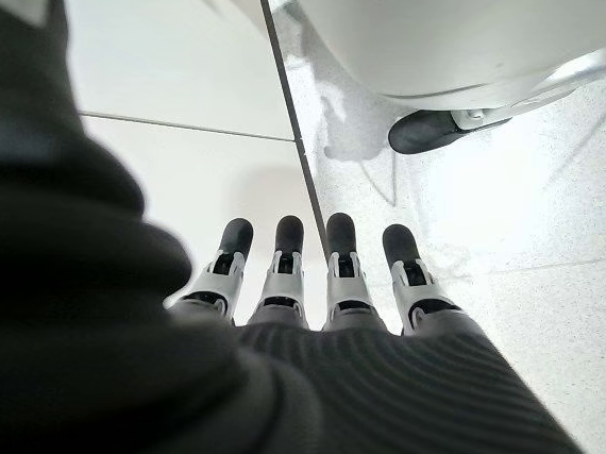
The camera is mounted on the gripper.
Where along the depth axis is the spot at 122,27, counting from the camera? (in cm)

around 26.0 centimetres

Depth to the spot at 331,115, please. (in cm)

around 57.2 centimetres

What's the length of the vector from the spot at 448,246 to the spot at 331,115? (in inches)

around 11.9 inches

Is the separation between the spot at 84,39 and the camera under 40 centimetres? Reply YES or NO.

YES

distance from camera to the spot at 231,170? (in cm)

around 35.5 centimetres

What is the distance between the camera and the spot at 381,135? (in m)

around 0.551 metres

